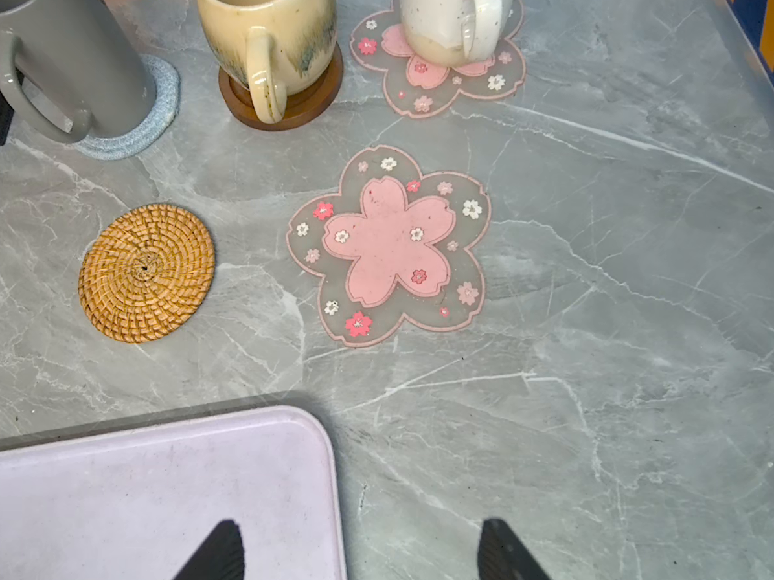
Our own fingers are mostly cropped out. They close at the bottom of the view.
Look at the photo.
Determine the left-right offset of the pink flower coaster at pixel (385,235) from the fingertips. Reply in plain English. Roughly 0.6 inches right for the pink flower coaster at pixel (385,235).
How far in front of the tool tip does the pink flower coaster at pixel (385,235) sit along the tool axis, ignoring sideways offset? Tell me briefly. Roughly 9.9 inches.
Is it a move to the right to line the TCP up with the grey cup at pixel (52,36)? No
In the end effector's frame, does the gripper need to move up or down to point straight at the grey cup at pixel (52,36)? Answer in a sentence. In the gripper's own frame, pointing straight at the grey cup at pixel (52,36) requires the gripper to move up.
